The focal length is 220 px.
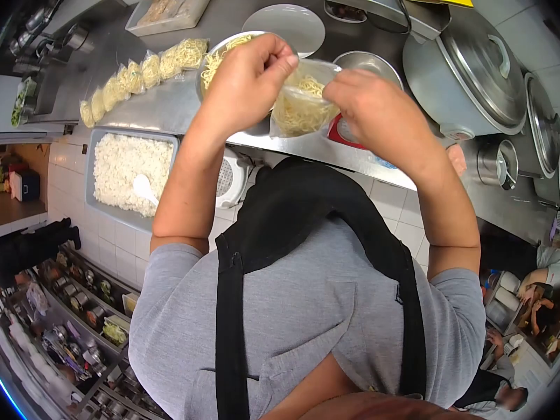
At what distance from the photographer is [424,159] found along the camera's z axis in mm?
191

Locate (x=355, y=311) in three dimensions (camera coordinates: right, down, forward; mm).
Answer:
(74, 100, 185)

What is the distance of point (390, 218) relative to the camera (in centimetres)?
150.7

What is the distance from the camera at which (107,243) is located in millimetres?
1717

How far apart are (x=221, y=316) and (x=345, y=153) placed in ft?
1.803

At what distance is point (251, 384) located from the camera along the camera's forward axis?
0.129 meters

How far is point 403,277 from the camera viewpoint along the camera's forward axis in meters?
0.218

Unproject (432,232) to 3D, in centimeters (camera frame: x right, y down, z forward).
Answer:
(26.3, 3.9, 30.3)

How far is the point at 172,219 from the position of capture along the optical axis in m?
0.294

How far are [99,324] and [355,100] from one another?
2045mm

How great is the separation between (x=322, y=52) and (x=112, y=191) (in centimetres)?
113.7

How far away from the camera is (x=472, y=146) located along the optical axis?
1.831 feet

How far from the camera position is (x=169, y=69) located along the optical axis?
0.534 m

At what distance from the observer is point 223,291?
0.665 ft

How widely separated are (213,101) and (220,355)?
0.239 metres

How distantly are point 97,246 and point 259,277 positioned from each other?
2.582m

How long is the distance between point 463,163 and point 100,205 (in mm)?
1660

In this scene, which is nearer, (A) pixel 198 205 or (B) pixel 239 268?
(B) pixel 239 268

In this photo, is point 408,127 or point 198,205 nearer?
point 408,127

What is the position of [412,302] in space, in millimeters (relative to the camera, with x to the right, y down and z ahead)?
(148, 104, 190)
